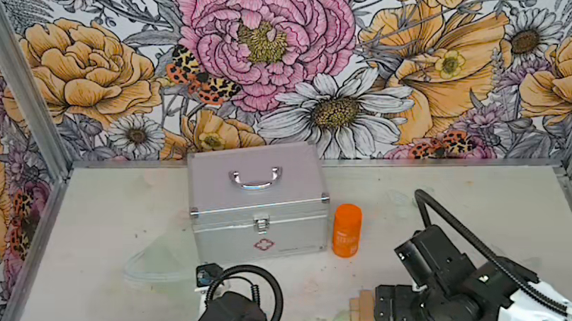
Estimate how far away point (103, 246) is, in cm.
109.2
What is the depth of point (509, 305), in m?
0.56
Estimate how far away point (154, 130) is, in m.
1.21
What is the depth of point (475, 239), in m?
0.57
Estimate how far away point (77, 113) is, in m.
1.17
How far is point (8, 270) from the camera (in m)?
1.06
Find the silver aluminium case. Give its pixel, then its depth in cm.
(264, 200), 96.4 cm
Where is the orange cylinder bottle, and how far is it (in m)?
(346, 219), 1.024 m
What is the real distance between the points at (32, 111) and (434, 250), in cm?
90.0
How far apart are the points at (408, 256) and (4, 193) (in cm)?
80.5
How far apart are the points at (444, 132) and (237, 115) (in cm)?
46.8
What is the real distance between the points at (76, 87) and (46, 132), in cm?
13.9
